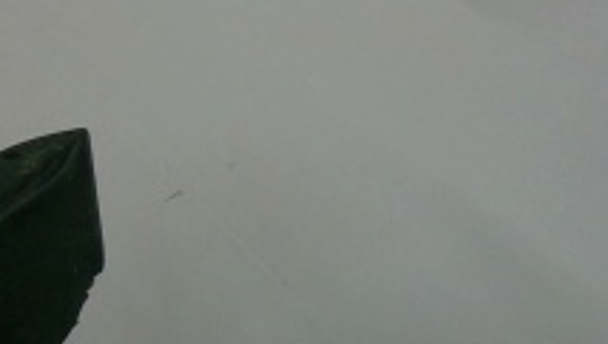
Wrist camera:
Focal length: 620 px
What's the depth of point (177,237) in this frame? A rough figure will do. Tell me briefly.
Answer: About 17 centimetres from the camera.
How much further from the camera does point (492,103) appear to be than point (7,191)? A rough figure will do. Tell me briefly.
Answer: Looks like 14 centimetres.
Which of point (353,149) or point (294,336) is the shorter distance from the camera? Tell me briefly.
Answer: Point (294,336), by the look of it.
